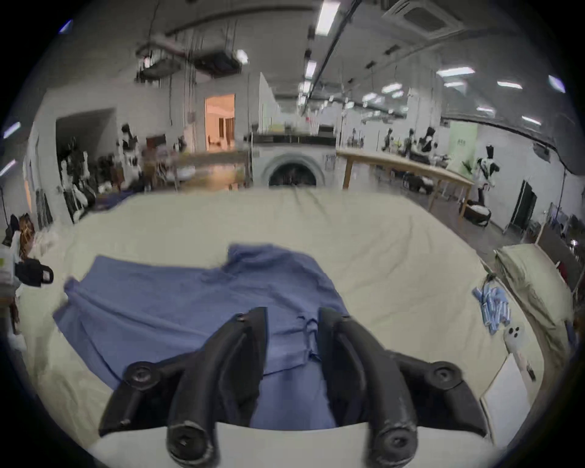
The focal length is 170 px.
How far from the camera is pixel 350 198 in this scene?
0.714 metres

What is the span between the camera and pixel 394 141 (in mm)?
4971

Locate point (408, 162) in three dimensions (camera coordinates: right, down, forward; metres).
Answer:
(0.993, -0.615, 1.192)

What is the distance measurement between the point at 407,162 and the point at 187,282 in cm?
159.3

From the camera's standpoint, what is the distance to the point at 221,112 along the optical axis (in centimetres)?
486.8

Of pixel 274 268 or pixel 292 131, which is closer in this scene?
pixel 274 268

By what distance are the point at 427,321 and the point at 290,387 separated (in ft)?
0.833

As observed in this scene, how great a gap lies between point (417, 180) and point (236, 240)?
409.9cm

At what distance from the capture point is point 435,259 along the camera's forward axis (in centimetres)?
36.9

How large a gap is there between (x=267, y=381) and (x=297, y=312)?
110 mm

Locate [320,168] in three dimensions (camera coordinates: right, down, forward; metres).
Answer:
(0.199, -0.466, 1.154)

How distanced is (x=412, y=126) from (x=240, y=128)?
593.7 cm

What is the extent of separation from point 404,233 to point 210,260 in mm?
559

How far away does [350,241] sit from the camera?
1.418 feet

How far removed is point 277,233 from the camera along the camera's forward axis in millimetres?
456

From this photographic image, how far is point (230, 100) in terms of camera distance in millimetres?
4621

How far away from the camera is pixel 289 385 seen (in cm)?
15.6

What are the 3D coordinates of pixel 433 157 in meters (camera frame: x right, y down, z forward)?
(3.120, -1.683, 2.745)

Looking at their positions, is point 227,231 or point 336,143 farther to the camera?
point 336,143

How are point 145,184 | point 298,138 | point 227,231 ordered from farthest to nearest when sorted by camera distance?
point 145,184
point 298,138
point 227,231

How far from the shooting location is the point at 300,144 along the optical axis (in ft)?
3.474

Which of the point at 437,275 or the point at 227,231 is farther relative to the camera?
the point at 227,231

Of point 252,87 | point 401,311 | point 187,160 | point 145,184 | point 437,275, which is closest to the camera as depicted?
point 401,311
